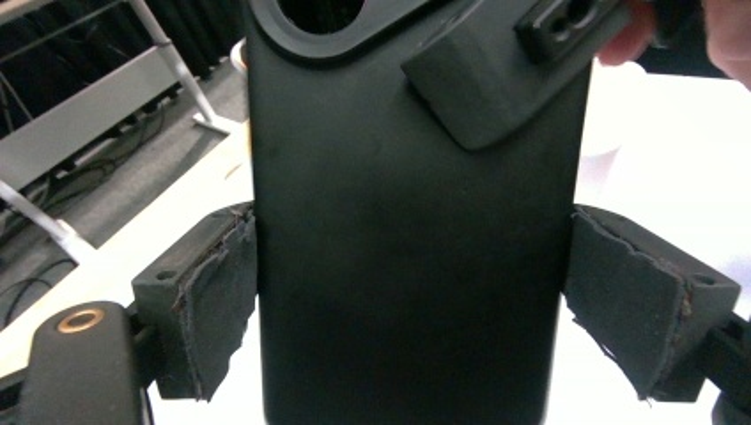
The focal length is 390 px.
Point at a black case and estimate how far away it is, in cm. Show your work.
Pixel: (415, 225)
Opposite edges: (258, 210), (571, 212)
Size in the image = √((571 − 258)² + (212 − 210)²) = 313 px
Real size ≈ 6.9 cm
Distance from the camera = focal length × real size ÷ size in the image = 390 × 6.9 ÷ 313 = 8.6 cm
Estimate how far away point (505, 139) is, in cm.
7.6
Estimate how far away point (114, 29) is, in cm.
159.1
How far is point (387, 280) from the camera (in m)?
0.083
